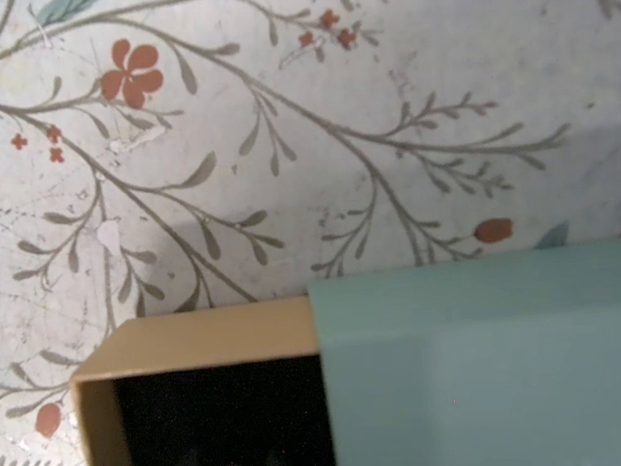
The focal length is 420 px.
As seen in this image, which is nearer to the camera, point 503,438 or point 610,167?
point 503,438

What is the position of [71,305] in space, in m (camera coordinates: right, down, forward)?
(-0.067, 0.019, 0.106)

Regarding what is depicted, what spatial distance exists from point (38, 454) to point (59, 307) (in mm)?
44

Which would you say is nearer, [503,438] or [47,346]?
[503,438]

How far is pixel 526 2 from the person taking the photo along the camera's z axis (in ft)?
0.340

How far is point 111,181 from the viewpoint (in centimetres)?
10.2

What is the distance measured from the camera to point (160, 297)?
10.8 cm

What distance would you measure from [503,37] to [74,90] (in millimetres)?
103

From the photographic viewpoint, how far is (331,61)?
0.102 meters

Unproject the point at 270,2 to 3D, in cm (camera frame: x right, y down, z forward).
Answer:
(-1.0, -5.1, 9.9)

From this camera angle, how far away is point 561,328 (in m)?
0.077

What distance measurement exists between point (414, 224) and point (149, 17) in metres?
0.080

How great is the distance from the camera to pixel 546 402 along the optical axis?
0.078 meters

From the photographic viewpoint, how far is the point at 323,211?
107 millimetres

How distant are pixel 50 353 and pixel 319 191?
86 millimetres

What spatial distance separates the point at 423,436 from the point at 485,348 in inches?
0.71

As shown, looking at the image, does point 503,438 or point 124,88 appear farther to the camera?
point 124,88

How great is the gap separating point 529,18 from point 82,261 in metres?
0.121

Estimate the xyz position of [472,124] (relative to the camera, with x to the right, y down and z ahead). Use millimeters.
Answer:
(36, -24, 107)

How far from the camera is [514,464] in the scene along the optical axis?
3.14 inches

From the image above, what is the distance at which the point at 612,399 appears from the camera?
79 mm
